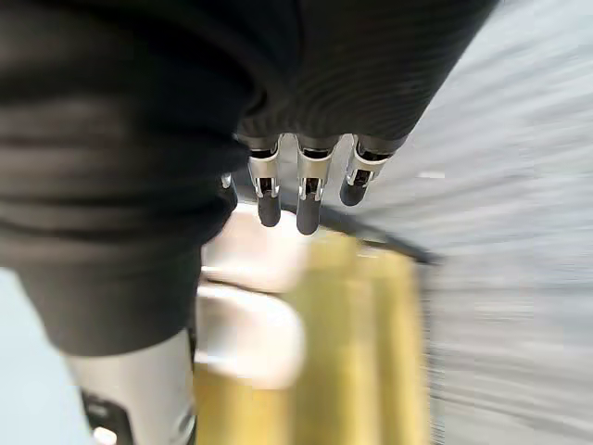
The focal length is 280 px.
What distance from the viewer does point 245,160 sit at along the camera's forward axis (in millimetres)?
63

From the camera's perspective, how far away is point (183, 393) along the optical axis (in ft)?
0.233

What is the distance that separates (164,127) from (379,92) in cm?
4.8

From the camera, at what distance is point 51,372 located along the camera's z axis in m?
0.356

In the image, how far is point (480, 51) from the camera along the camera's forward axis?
2.002 feet

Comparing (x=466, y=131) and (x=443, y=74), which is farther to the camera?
(x=466, y=131)

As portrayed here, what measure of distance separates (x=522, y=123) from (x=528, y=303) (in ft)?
1.128

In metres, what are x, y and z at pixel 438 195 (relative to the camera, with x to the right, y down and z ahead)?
(0.332, -0.086, 0.617)

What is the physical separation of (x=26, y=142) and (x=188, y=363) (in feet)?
0.190

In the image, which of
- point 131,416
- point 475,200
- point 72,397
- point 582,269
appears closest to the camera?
point 131,416

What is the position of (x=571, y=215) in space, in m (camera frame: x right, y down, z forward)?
(0.482, -0.031, 0.467)

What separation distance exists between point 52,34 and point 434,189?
69.7 centimetres

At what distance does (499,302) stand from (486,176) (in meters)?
0.249

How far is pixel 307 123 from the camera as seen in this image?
0.073m

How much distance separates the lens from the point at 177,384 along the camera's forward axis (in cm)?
6.8

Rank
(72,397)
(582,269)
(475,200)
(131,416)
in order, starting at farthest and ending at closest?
(475,200) → (582,269) → (72,397) → (131,416)

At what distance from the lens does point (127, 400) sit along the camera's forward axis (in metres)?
0.060

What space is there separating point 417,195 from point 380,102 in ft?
2.122

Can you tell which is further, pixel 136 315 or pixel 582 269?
pixel 582 269

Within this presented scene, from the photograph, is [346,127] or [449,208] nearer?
[346,127]

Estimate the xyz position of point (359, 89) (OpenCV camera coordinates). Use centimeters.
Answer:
(1.6, -3.2, 6.2)

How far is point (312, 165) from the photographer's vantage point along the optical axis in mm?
134

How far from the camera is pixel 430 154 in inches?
25.36
